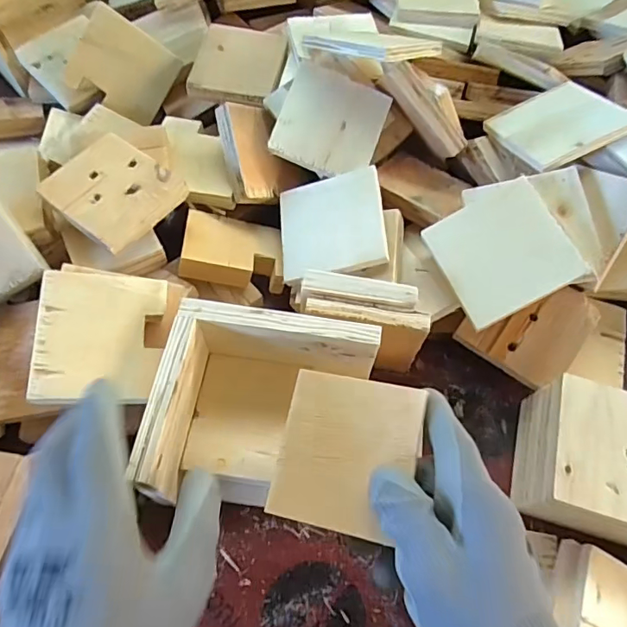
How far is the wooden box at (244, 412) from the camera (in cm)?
35.0
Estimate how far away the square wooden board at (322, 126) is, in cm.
45.2
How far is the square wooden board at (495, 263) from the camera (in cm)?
38.2
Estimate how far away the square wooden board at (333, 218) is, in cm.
43.2
